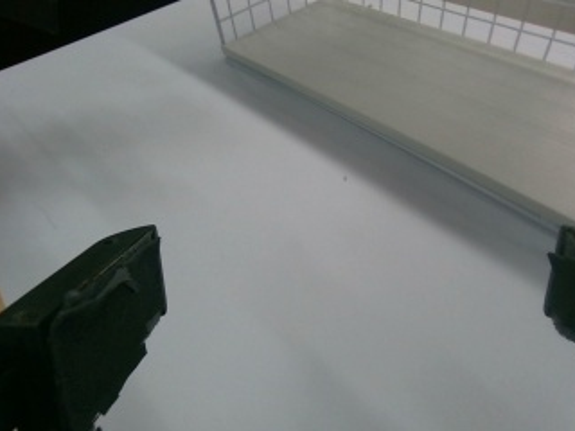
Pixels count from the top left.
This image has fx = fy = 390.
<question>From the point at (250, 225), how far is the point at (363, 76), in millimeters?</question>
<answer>Around 168 mm, point to point.</answer>
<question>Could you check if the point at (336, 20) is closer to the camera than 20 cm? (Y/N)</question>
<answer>N</answer>
